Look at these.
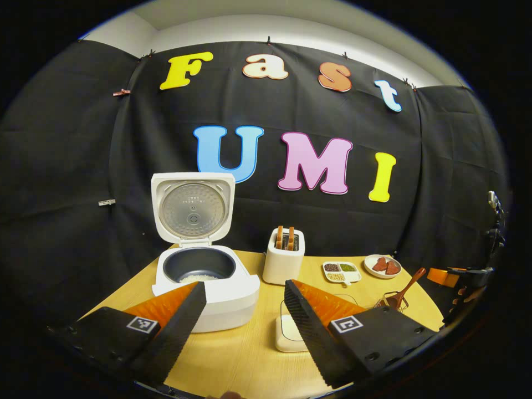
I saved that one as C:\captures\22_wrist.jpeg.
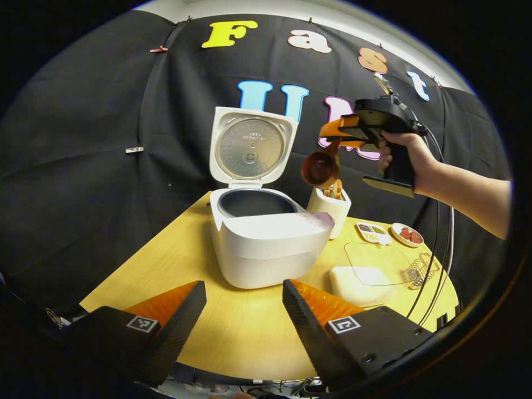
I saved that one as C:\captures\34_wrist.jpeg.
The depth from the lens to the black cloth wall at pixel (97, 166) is 47.6cm.
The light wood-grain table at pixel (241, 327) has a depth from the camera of 24.6cm.
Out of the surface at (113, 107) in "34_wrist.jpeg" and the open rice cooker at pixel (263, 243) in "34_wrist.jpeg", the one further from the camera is the surface at (113, 107) in "34_wrist.jpeg".
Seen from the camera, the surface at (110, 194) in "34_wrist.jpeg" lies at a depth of 58.4cm.
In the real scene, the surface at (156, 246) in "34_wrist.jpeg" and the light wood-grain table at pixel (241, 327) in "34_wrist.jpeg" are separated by 32.9cm, point to point.
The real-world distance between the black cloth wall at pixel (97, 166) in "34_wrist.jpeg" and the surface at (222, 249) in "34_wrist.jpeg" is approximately 70.0cm.
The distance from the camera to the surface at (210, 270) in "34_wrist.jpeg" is 37.9cm.
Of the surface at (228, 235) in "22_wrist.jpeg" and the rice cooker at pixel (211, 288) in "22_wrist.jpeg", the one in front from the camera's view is the rice cooker at pixel (211, 288) in "22_wrist.jpeg".
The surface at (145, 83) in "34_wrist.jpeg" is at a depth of 55.3cm.
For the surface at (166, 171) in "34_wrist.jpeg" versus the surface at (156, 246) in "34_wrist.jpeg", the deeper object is the surface at (166, 171) in "34_wrist.jpeg".
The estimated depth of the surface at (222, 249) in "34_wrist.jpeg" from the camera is 30.2cm.
